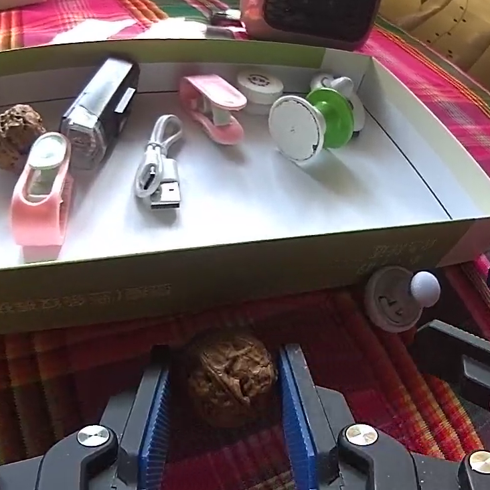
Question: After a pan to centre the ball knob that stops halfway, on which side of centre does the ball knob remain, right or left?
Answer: right

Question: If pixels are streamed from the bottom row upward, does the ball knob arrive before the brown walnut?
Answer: no

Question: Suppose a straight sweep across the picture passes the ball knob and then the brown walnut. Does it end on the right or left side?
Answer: left

